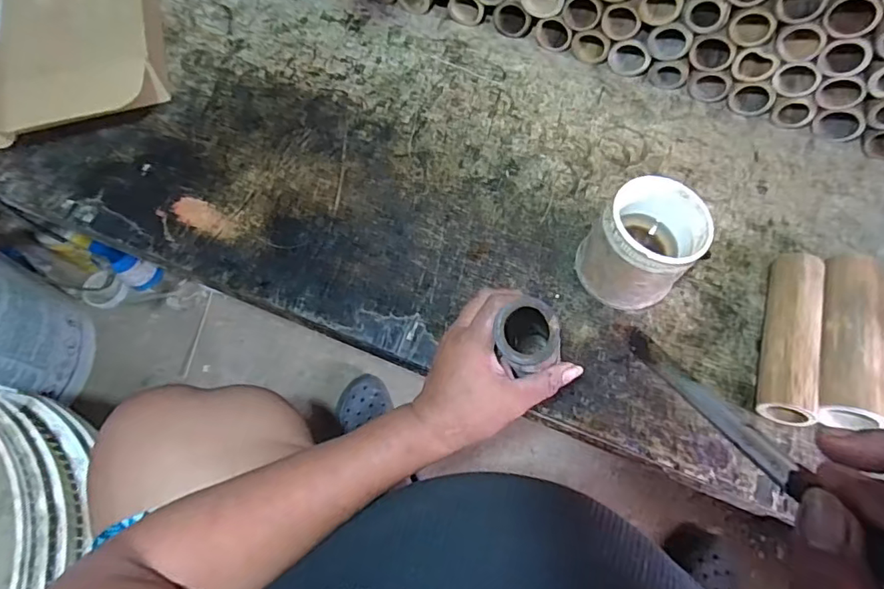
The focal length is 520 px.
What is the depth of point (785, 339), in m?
0.518
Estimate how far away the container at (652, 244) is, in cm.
55.3
